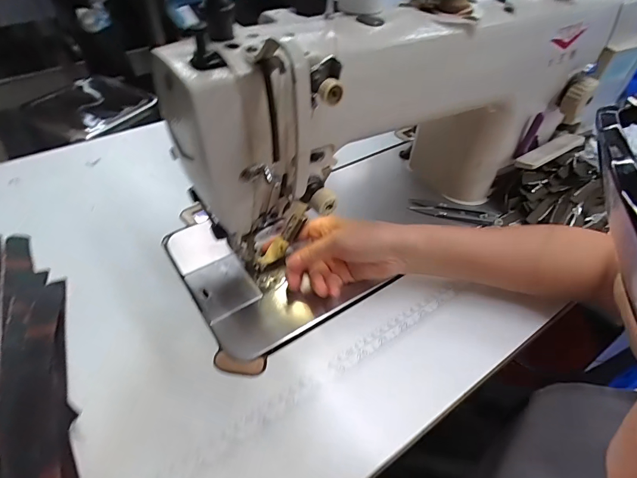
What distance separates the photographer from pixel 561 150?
45.8 cm

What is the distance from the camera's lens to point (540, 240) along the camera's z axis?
1.151ft

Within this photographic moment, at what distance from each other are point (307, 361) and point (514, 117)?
1.109 ft

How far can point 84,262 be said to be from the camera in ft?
1.28

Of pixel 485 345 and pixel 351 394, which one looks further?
pixel 485 345

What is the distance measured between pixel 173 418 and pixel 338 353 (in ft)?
0.47

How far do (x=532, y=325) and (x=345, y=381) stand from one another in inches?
7.69

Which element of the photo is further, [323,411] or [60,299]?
[60,299]

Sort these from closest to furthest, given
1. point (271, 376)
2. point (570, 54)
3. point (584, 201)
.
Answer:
point (271, 376) < point (570, 54) < point (584, 201)

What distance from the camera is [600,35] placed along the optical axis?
408 mm

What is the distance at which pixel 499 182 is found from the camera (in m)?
0.48

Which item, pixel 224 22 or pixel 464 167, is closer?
pixel 224 22

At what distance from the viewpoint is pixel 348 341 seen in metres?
0.34

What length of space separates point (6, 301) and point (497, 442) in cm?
41.8

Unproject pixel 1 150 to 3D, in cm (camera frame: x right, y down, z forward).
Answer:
(-129.0, -36.0, 154.4)

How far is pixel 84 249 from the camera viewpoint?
403 mm

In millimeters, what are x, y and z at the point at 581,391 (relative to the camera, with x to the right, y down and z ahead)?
(173, 100, 251)

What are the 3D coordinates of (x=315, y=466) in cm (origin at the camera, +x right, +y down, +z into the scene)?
(-0.2, 16.7, 27.8)

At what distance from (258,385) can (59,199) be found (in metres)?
0.33

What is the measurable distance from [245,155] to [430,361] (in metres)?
0.24

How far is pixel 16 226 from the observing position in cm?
41.3

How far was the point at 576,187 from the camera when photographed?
46.7cm

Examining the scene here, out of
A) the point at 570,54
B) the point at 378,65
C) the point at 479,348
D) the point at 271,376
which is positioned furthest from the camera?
the point at 570,54
